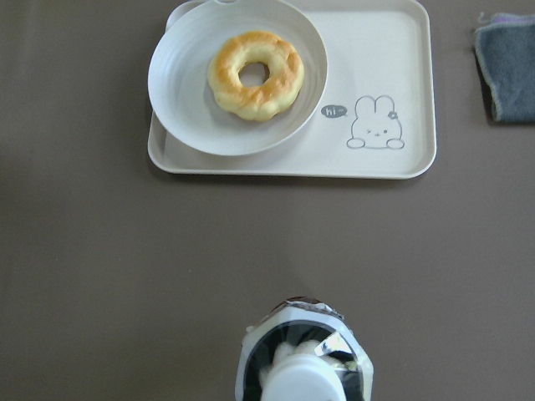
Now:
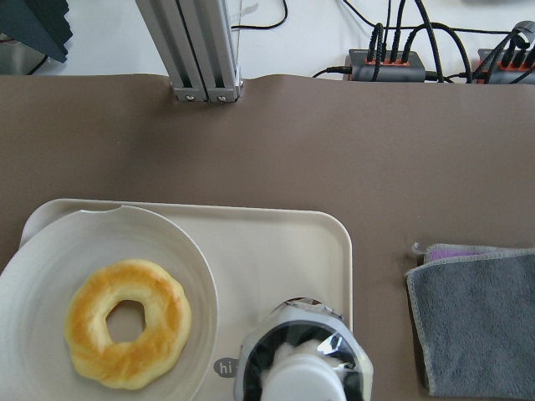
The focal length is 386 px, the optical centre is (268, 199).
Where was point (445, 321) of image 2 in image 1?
[507, 68]
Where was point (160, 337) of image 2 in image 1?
[283, 77]
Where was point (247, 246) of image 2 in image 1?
[342, 28]
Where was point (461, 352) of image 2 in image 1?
[522, 88]
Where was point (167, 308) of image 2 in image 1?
[288, 58]
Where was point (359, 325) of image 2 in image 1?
[436, 79]
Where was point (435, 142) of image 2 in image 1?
out of view
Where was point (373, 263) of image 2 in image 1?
[445, 36]
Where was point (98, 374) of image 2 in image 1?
[238, 103]
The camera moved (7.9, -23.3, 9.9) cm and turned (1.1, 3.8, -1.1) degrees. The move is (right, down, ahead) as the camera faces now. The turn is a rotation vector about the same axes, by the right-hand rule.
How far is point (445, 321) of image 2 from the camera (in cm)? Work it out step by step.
In image 1: (507, 68)
Lens distortion: small
With the camera's turn undone = (507, 68) rotated by (-1.1, -3.8, 1.1) degrees = (474, 85)
Disparity in y = 85 - 321 = -236 px
Pixels from centre = 85 - 199 = -114 px
Depth = (focal length * move down - pixels from centre * move ahead) / disparity = (386 * (-23.3) - (-114) * 9.9) / (-236) = (-8993.8 - (-1128.6)) / (-236) = -7865.2 / (-236) = 33.3 cm
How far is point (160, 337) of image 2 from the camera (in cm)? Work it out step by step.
In image 1: (283, 77)
Lens distortion: small
With the camera's turn undone = (283, 77) rotated by (-1.1, -3.8, 1.1) degrees = (260, 85)
Disparity in y = 85 - 337 = -252 px
Pixels from centre = 85 - 199 = -114 px
Depth = (focal length * move down - pixels from centre * move ahead) / disparity = (386 * (-23.3) - (-114) * 9.9) / (-252) = (-8993.8 - (-1128.6)) / (-252) = -7865.2 / (-252) = 31.2 cm
